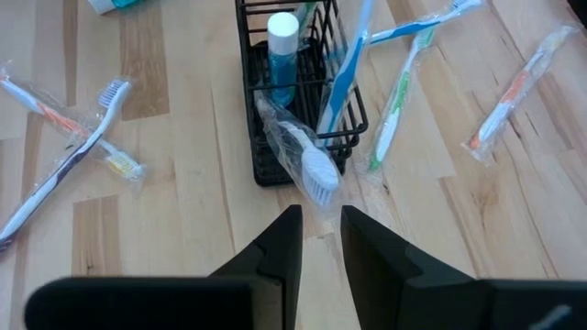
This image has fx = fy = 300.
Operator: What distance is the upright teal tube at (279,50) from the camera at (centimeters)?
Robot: 21.9
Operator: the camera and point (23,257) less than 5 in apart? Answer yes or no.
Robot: no
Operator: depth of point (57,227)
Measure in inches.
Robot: 10.0
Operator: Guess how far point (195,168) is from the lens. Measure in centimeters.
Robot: 27.6
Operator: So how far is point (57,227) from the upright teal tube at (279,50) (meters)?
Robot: 0.239
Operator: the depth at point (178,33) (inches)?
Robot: 12.8
